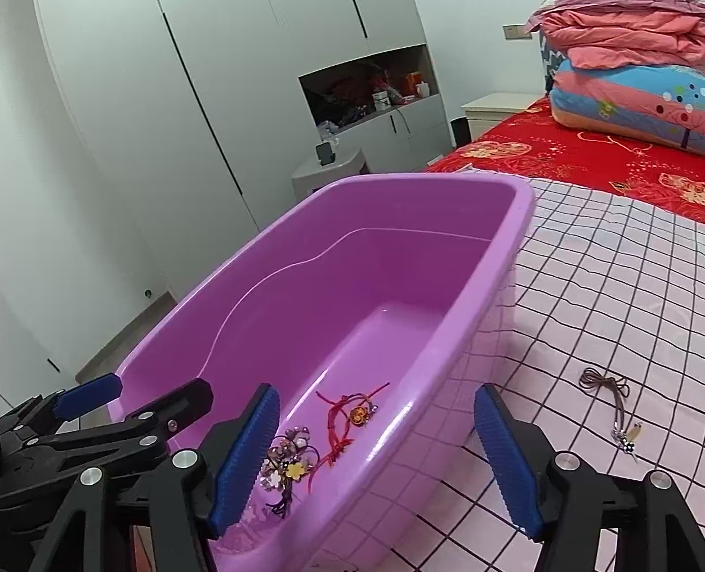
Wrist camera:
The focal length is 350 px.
Prompt: Is the spot at pixel [550, 275] at less than 20cm from the camera? Yes or no?
Response: No.

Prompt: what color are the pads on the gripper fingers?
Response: The pads are dark blue.

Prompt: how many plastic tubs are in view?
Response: There is one plastic tub.

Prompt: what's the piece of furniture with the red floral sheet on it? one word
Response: Bed

Prompt: I need to know if the pink checked cover at [657, 320] is closer than 17cm to the camera. Yes or no?
Response: No.

